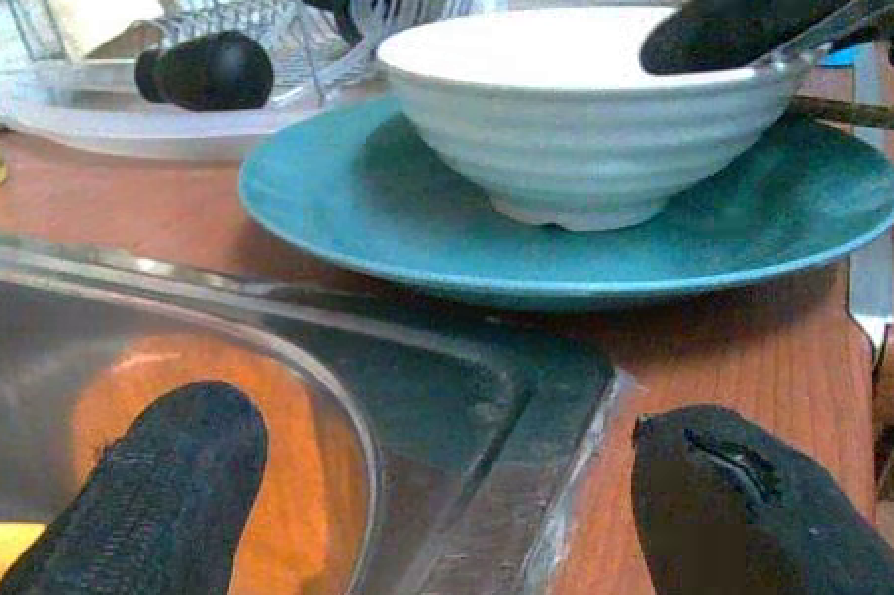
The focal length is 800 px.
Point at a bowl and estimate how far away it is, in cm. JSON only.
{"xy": [552, 147], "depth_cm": 26.0}
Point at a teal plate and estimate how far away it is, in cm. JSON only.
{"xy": [347, 182], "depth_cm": 34.1}
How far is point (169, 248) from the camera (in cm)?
34.7
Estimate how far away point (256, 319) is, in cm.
27.6
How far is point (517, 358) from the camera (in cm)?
24.2
